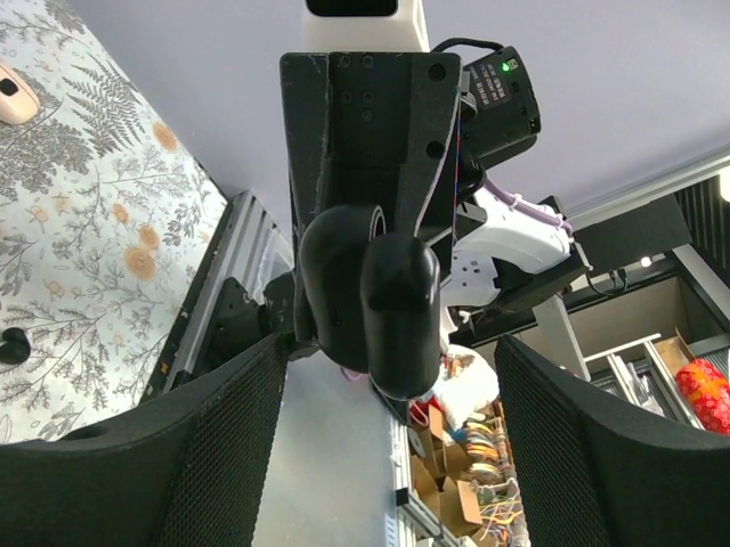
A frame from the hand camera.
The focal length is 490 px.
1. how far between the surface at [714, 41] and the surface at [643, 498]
Around 830 millimetres.
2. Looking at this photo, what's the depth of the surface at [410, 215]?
Around 190 millimetres.
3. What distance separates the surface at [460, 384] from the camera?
Around 3452 millimetres.
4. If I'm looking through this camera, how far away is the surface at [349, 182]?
Around 233 millimetres.
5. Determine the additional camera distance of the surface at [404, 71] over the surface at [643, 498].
Around 154 millimetres.
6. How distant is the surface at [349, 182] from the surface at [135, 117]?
Around 489 millimetres.
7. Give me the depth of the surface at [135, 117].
Around 613 millimetres.
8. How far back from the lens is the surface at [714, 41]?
Around 654 millimetres.
